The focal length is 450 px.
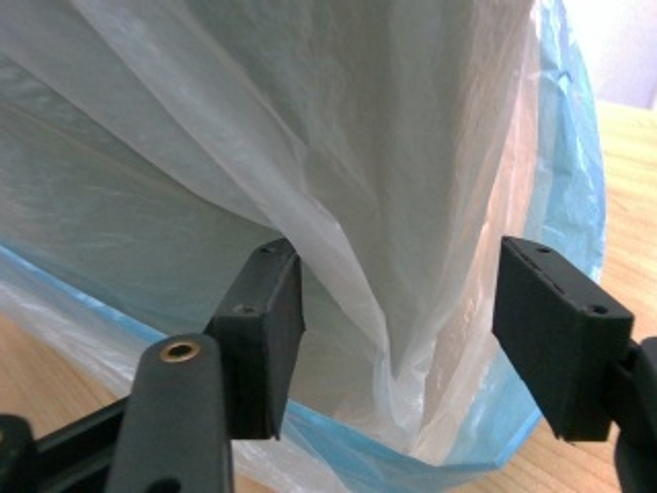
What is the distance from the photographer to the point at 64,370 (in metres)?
0.217

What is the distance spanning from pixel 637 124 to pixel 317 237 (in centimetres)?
43.8

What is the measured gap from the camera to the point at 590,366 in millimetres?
69

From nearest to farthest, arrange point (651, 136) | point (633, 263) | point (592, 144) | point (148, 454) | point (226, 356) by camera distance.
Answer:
point (148, 454)
point (226, 356)
point (592, 144)
point (633, 263)
point (651, 136)

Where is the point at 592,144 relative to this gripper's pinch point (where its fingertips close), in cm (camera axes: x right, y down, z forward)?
(8.0, -4.4, 4.5)

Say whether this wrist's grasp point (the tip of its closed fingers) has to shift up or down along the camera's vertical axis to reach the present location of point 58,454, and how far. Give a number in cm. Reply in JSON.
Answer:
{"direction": "down", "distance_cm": 2.2}

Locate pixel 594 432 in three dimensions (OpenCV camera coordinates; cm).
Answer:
(4.5, 3.2, 7.2)

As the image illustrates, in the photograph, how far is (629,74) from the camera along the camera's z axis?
147.6 cm

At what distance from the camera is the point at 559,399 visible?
0.073 m

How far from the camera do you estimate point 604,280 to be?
0.233m

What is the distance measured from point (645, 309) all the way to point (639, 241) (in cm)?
6.3

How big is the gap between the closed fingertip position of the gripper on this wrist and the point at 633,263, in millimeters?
205

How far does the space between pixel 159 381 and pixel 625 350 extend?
0.231ft

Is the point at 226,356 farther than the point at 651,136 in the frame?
No

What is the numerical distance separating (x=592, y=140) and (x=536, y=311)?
0.355 feet

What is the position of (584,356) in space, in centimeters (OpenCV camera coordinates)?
(4.1, 1.8, 6.9)

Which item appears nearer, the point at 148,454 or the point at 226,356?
the point at 148,454

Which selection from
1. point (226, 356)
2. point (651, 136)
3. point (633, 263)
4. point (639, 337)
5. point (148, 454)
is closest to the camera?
point (148, 454)

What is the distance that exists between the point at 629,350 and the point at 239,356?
6.2cm

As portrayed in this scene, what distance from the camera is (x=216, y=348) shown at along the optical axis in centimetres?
6.9

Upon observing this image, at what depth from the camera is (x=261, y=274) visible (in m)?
0.086

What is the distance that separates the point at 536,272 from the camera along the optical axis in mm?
83

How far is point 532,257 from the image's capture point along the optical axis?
0.089 metres

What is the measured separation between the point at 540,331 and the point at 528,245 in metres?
0.022

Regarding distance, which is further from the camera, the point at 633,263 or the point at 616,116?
the point at 616,116

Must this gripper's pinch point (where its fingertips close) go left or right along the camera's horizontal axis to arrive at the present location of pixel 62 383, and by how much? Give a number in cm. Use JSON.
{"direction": "left", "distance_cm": 13.7}

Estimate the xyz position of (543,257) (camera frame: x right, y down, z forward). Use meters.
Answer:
(0.044, 0.002, 0.089)
